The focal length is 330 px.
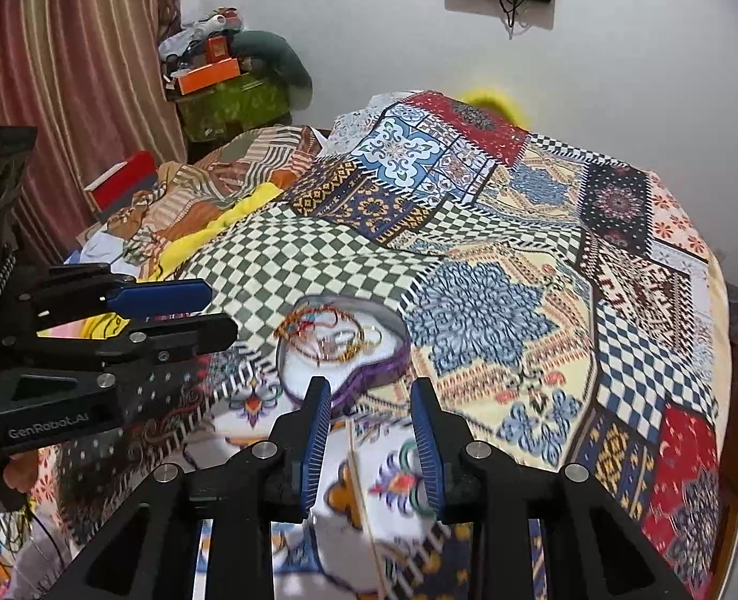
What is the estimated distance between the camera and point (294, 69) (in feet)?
4.13

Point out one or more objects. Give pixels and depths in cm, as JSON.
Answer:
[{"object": "patchwork bedspread", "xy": [510, 301], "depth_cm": 27.3}]

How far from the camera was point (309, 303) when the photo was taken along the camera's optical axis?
0.865ft

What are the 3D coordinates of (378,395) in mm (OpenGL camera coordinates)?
(7, -70, -236)

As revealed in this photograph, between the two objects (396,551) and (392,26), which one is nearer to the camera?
(396,551)

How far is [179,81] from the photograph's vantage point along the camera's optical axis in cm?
101.6

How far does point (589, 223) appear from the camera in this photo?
449 mm

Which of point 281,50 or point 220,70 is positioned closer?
point 220,70

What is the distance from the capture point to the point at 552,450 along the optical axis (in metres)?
0.17

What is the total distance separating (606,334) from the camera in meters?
0.24

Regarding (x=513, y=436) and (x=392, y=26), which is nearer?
(x=513, y=436)

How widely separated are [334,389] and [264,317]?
0.417 feet

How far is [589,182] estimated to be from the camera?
508 millimetres

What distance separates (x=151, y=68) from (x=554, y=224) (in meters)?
1.87

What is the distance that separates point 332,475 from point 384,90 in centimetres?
149.8

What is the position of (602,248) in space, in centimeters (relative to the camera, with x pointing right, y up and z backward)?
(30.6, 6.9, -34.9)

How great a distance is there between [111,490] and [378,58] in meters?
1.56

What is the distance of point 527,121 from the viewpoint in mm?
1042
